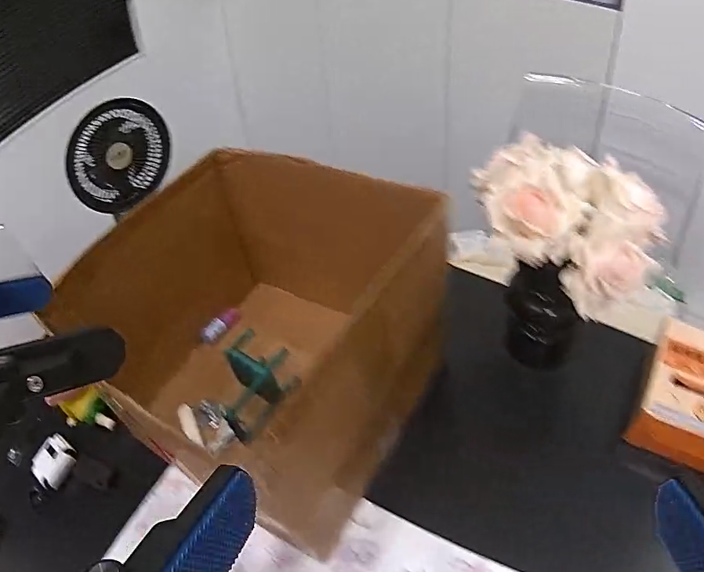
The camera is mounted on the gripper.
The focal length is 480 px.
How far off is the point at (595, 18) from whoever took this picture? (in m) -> roughly 0.877 meters
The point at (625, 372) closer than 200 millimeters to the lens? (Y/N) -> N
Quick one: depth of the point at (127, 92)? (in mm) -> roughly 1325 millimeters
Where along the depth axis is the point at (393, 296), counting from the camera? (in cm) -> roughly 34.5 centimeters
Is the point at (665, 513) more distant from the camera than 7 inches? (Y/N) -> N
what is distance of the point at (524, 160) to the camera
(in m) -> roughly 0.409 meters
